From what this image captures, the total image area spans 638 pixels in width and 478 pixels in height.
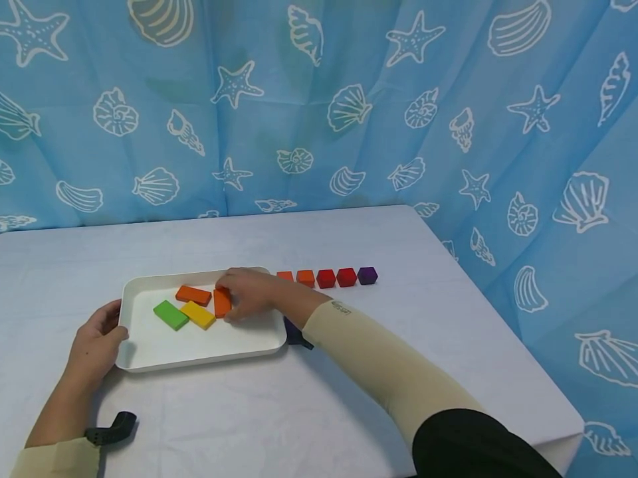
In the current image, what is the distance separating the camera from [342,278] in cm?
68.6

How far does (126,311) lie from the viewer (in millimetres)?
549

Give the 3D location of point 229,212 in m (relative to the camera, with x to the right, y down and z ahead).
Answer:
(-0.218, -0.073, 0.778)

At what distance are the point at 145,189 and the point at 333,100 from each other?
43.5 cm

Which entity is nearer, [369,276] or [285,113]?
[285,113]

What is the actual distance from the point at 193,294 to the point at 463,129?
699 mm

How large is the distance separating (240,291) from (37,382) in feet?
1.092

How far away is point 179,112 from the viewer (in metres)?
0.569

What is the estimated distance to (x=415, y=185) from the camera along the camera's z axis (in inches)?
35.70

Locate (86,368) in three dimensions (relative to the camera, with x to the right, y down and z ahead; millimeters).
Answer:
(-316, 197, 409)

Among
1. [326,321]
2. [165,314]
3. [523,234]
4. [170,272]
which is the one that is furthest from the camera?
[523,234]

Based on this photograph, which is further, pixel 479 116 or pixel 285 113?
pixel 479 116

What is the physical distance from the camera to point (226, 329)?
0.563m

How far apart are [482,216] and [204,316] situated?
66.6 centimetres

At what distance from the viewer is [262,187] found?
0.758 meters

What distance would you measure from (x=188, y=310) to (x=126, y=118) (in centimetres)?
39.8

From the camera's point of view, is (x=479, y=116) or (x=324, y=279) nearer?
(x=324, y=279)

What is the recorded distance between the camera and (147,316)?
0.545m

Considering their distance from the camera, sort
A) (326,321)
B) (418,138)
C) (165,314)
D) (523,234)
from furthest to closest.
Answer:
1. (418,138)
2. (523,234)
3. (165,314)
4. (326,321)

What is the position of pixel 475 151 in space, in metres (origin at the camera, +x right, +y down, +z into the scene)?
(0.348, -0.219, 0.806)

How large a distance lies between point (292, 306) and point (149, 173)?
0.431 metres

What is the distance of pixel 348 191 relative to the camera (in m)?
0.836

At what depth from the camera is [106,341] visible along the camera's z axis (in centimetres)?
43.7
